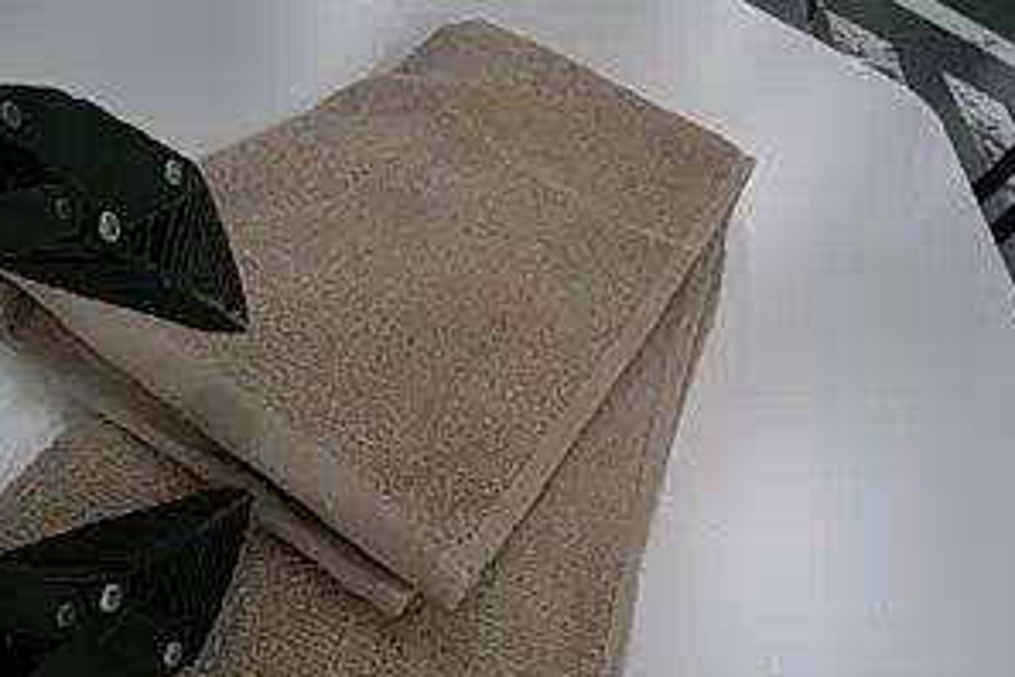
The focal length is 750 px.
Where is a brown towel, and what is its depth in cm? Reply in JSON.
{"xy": [476, 213], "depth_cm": 30.2}
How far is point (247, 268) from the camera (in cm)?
24.4
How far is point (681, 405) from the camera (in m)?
0.298
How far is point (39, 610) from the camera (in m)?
0.121
